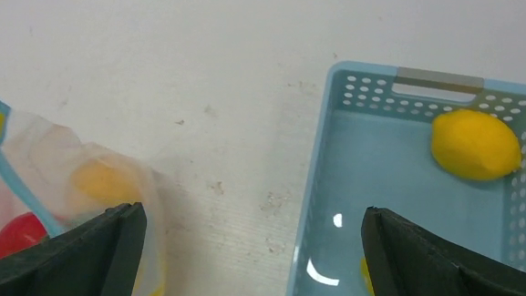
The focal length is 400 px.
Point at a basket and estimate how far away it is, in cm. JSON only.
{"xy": [374, 165], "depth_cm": 43.6}
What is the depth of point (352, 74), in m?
0.39
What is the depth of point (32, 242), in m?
0.32
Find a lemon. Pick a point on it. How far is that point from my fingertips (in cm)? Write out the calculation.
Where the fingertips would meet: at (251, 213), depth ≈ 14.9 cm
Lemon: at (476, 144), depth ≈ 36.9 cm
Forward = object depth − fingertip depth = 36.9 − 14.9 = 22.0 cm
Right of the fingertips ≈ 20.6 cm
Down from the fingertips ≈ -3.7 cm
Total distance = √(forward² + right² + down²) = √(22.0² + 20.6² + (-3.7)²) = 30.4 cm
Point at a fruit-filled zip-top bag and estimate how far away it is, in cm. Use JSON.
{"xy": [36, 200], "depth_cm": 20.5}
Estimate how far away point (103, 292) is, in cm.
11.1
